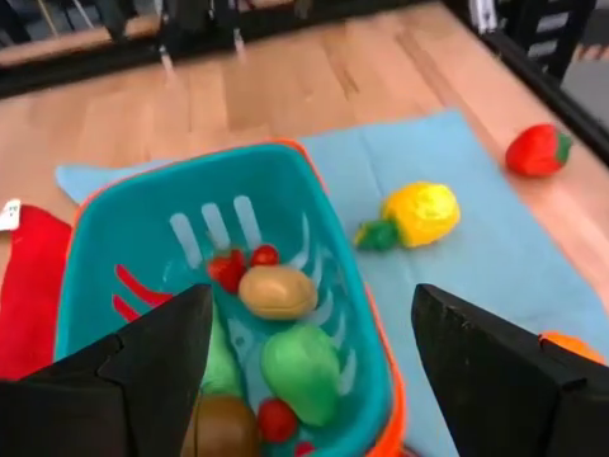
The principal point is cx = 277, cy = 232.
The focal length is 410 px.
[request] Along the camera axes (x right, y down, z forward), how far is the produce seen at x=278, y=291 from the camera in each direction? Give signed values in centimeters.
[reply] (0.0, 4.0, 28.5)
